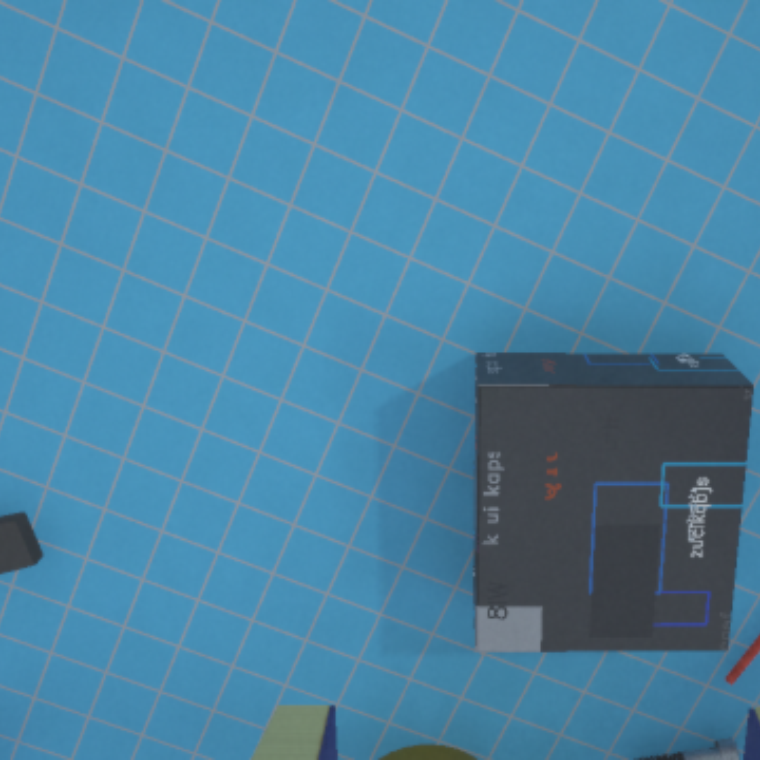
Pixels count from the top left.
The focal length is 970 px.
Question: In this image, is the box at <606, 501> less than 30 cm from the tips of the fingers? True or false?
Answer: true

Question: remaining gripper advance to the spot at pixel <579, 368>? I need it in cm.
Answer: approximately 16.5 cm

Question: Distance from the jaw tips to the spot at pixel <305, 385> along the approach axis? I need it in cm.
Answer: approximately 18.1 cm

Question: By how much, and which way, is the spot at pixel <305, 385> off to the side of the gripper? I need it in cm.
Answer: left by 6.4 cm

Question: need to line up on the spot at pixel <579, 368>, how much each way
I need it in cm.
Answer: right by 2.2 cm, then up by 0.4 cm

